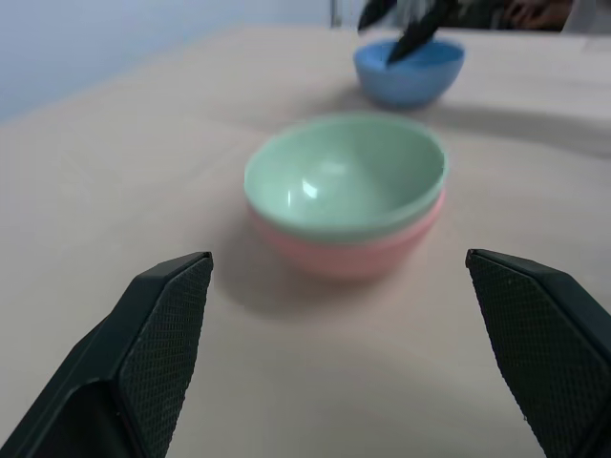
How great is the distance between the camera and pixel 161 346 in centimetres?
6.9

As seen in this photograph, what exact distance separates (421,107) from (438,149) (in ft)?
0.722

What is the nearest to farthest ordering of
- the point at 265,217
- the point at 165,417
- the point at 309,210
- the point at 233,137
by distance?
the point at 165,417, the point at 265,217, the point at 309,210, the point at 233,137

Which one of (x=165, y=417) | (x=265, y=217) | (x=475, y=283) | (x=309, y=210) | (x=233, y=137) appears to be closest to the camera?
(x=165, y=417)

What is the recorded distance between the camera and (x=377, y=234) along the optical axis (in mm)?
212

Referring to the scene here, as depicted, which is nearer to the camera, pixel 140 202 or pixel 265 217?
pixel 265 217

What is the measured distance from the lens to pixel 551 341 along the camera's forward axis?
0.068 meters

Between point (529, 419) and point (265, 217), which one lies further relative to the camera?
point (265, 217)

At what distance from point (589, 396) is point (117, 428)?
0.076 m

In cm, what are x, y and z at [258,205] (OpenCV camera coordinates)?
(-2.9, -1.5, 23.2)

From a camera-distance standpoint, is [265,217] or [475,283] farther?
[265,217]

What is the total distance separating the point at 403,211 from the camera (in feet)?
0.697

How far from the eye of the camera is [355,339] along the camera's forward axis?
8.52 inches

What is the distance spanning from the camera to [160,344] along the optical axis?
6.9cm

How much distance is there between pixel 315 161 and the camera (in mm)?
310

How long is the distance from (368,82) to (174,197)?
0.262 metres

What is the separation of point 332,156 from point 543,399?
0.865 ft

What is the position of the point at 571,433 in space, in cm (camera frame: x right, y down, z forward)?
(4.6, 3.5, 6.4)

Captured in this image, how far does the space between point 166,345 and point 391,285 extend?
189 millimetres

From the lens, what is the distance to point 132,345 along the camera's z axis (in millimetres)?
60

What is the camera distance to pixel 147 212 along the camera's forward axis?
338mm

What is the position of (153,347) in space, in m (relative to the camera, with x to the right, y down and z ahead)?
(-0.027, 0.021, 0.066)

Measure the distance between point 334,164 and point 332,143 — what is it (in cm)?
1.7
